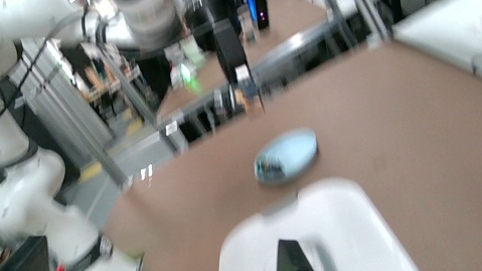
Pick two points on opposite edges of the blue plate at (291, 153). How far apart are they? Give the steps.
Physical size ≈ 19.2 cm
Edges: (257, 179), (315, 135)
Apparent size = √((315 - 257)² + (179 - 135)²) = 73 px
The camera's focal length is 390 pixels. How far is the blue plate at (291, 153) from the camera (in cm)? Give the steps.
Distance from the camera = focal length · physical size / apparent size = 390 · 19.2 / 73 = 102.6 cm
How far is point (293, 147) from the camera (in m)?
1.047
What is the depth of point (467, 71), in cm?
88.7
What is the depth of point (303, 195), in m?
0.838
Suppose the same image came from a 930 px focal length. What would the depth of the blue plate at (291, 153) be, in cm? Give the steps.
Distance from the camera = focal length · physical size / apparent size = 930 · 19.2 / 73 = 244.6 cm
